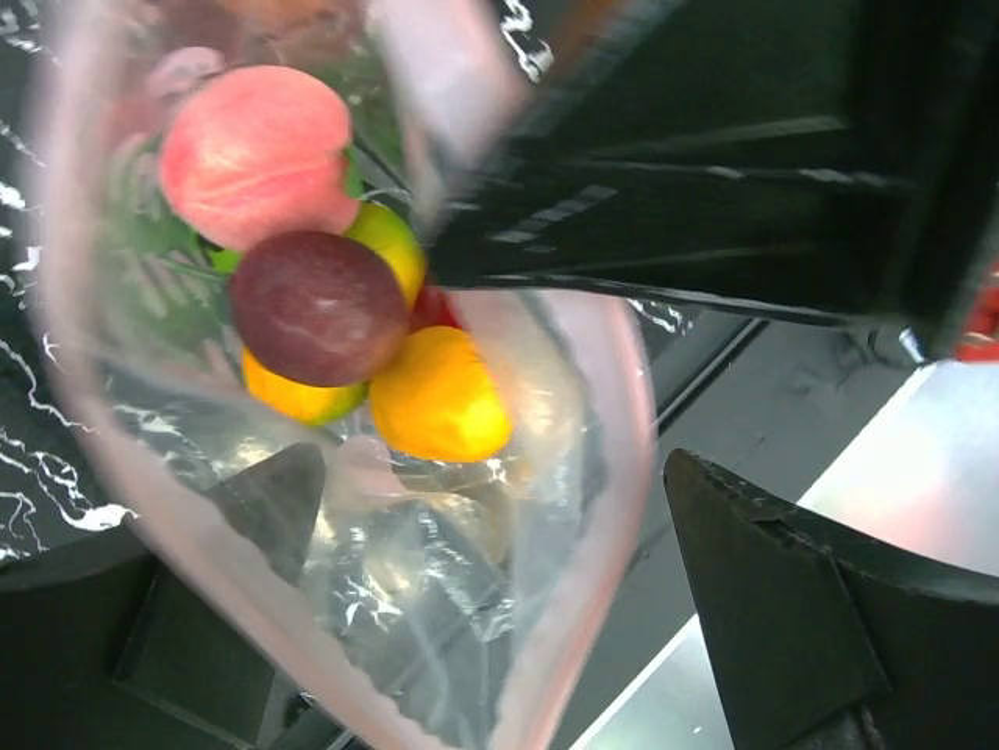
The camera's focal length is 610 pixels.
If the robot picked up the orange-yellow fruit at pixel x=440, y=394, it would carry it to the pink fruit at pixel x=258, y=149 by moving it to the left in the frame.
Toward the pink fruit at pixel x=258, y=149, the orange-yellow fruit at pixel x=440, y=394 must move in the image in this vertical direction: up.
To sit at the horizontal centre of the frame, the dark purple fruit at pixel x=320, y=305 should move right.
